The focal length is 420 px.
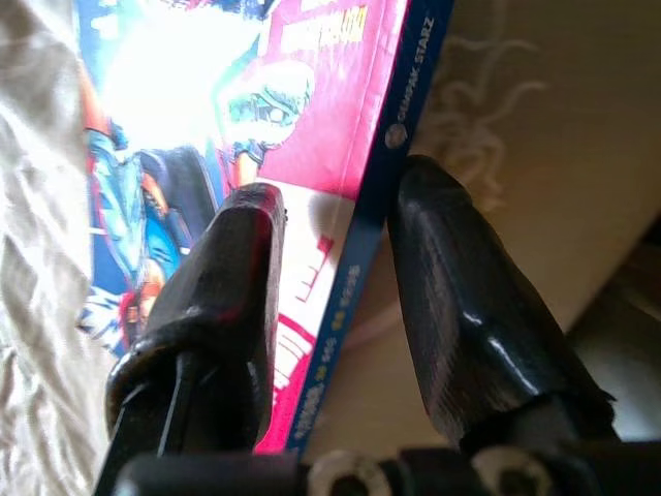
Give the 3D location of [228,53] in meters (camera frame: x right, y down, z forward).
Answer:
(-0.030, -0.059, 0.124)

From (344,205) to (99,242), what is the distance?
17.9 cm

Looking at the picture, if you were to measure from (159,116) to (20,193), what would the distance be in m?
0.126

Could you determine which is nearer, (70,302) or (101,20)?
(101,20)

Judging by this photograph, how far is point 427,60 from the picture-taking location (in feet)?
0.267

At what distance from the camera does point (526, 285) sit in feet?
0.203

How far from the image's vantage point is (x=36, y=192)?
0.714ft

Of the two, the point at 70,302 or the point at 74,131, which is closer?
the point at 74,131

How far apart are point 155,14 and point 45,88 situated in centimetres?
8.5

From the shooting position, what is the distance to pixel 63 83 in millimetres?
182

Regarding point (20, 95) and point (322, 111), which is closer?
point (322, 111)

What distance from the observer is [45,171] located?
20.7 cm

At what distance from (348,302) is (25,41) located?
19.6 centimetres

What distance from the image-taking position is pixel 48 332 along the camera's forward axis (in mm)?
267

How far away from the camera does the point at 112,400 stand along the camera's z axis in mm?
64

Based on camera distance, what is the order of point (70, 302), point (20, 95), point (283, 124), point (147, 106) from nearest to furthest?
point (283, 124), point (147, 106), point (20, 95), point (70, 302)

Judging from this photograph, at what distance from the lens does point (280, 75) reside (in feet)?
0.367

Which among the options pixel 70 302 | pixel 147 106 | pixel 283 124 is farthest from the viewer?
pixel 70 302

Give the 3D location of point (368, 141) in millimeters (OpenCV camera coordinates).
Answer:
(9, -22, 87)

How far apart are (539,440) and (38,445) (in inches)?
16.38

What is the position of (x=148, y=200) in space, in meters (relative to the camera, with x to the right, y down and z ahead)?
(-0.080, -0.020, 0.183)

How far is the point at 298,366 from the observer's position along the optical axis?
119 millimetres

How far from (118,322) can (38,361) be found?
109 millimetres
